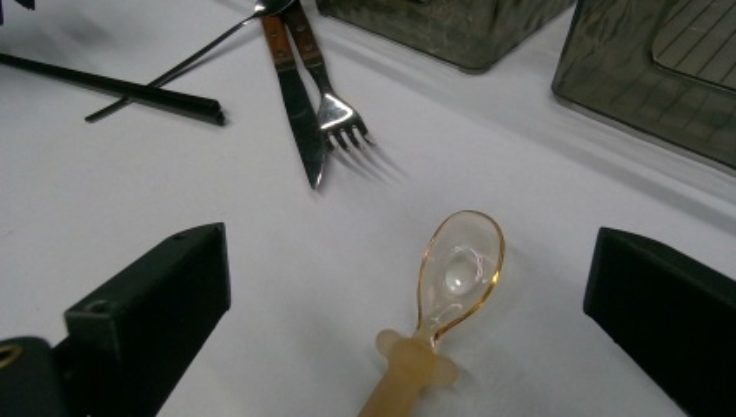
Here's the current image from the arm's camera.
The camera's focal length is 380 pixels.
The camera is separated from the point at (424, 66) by 22.4 cm.
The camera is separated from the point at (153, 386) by 6.3 cm.
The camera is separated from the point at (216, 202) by 17.9 cm.
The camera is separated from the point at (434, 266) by 14.4 cm.
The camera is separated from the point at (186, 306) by 7.2 cm.
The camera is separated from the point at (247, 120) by 21.5 cm.
